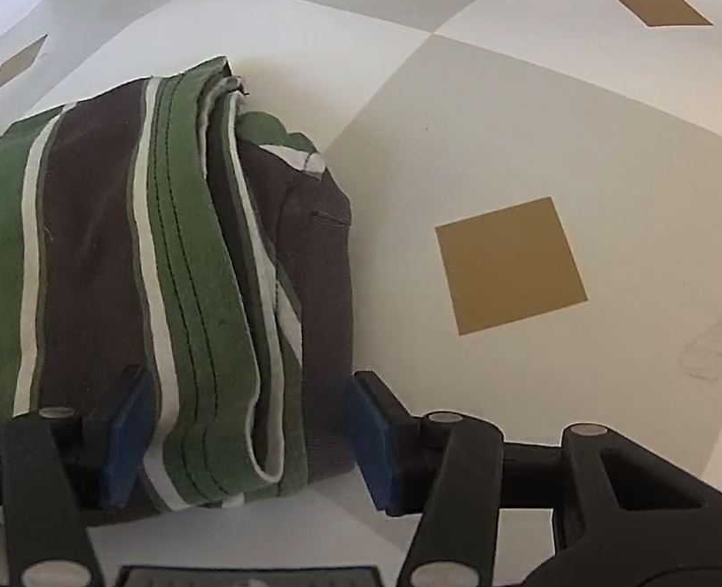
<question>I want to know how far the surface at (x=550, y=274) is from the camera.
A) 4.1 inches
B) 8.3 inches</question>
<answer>B</answer>
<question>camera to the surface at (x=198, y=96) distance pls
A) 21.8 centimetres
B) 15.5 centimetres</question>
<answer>A</answer>
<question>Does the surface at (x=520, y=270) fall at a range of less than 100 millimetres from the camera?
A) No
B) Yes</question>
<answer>A</answer>
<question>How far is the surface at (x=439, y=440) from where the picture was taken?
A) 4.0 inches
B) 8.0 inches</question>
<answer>A</answer>
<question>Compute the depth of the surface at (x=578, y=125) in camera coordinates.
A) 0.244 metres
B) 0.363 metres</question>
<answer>A</answer>
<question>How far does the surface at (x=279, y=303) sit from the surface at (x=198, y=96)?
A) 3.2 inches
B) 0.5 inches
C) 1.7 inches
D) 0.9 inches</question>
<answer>A</answer>
